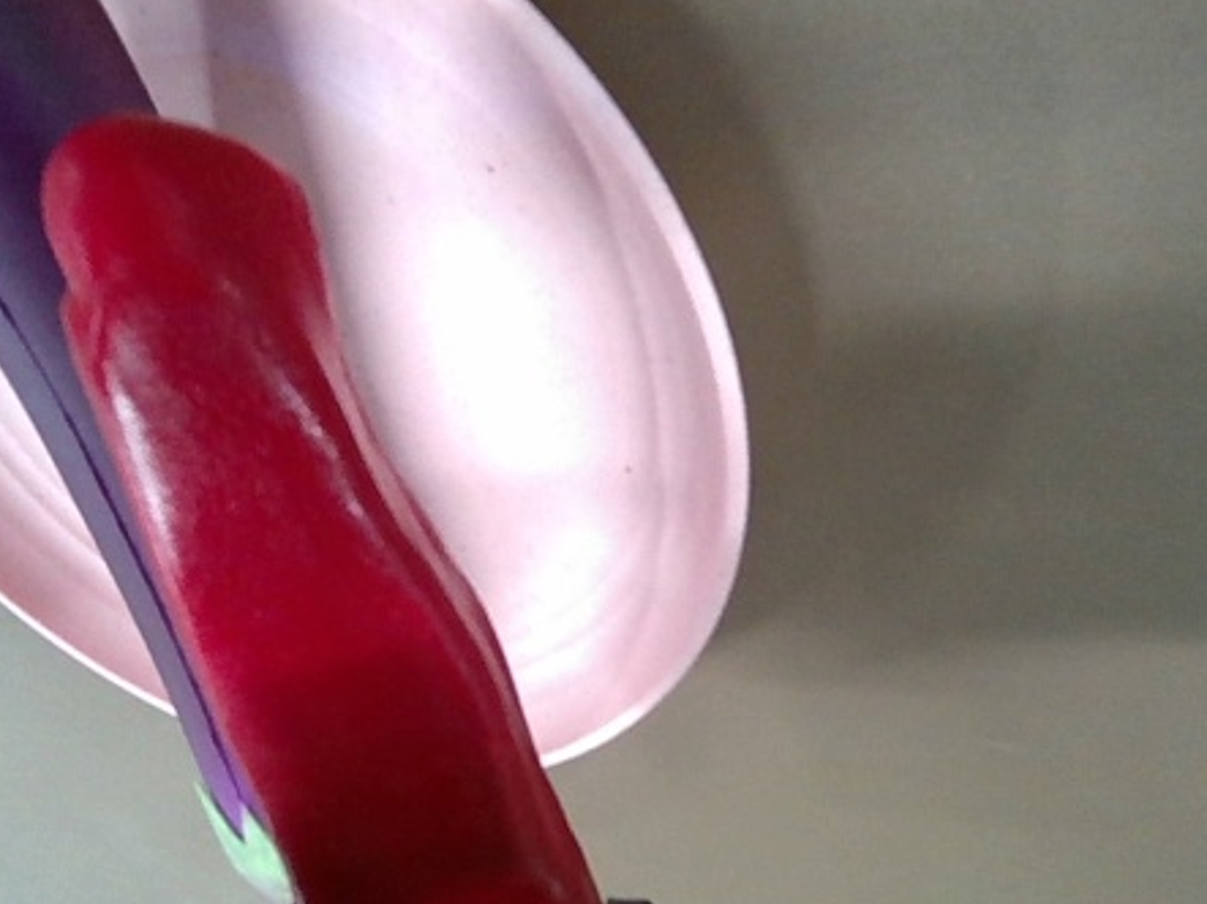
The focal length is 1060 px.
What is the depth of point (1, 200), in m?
0.13
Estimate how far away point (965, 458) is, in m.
0.18
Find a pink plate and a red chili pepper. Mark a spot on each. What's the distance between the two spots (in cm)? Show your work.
Pink plate: pixel (527, 306), depth ~ 17.8 cm
Red chili pepper: pixel (347, 654), depth ~ 11.6 cm
Gap in the image plane ~ 5.8 cm
Depth gap = 17.8 - 11.6 = 6.2 cm
Total distance = sqrt(gap in the image plane**2 + depth gap**2) = sqrt(5.8**2 + 6.2**2) = 8.5 cm
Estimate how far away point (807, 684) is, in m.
0.23
